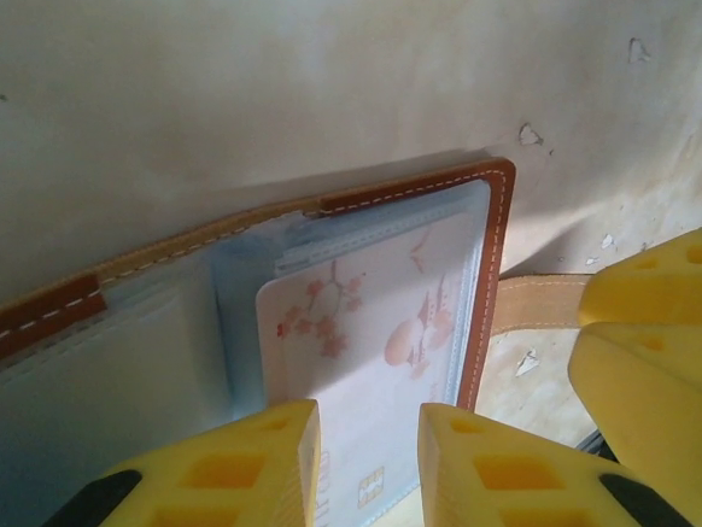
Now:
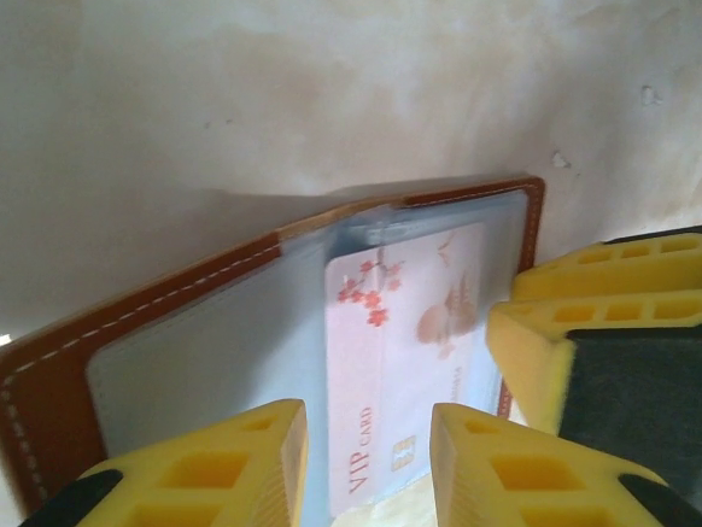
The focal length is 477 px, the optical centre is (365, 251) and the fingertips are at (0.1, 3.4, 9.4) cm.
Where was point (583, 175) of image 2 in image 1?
[556, 152]
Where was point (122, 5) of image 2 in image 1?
out of view
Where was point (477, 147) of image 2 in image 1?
[423, 122]
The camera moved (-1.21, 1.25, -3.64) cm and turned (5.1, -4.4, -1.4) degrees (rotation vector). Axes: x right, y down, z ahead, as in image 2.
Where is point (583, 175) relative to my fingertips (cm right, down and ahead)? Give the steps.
In image 1: (556, 152)
Lens distortion: small
Without the rotation = (556, 152) rotated by (-5.1, 4.4, 1.4) degrees = (599, 198)
Disparity in y = 198 - 175 = 23 px
Pixels from centre = 198 - 251 = -53 px
Depth = (focal length * move down - pixels from centre * move ahead) / disparity = (477 * 1.25 - (-53) * (-3.64)) / 23 = (596.25 - 192.92) / 23 = 403.33 / 23 = 17.5 cm
Right of the camera = (x - centre x) * depth / focal length = (583 - 365) * 17.5 / 477 = 8.0 cm
Down from the camera = (y - centre y) * depth / focal length = (175 - 251) * 17.5 / 477 = -2.8 cm
From the fingertips = (right, down, depth) - fingertips = (8.0, -2.8, 17.5) - (0.1, 3.4, 9.4) = (7.9, -6.2, 8.1) cm
Is that point where the fingertips would close? no
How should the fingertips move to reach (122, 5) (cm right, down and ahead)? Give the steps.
In image 1: out of view, so can't triangulate
Estimated depth ≈ 8.5 cm
Right of the camera = (x - centre x) * depth / focal length = (122 - 365) * 8.5 / 477 = -4.3 cm
Down from the camera = (y - centre y) * depth / focal length = (5 - 251) * 8.5 / 477 = -4.4 cm
From the fingertips = (right, down, depth) - fingertips = (-4.3, -4.4, 8.5) - (0.1, 3.4, 9.4) = (-4.4, -7.8, -0.9) cm
Is that point where the fingertips would close? no
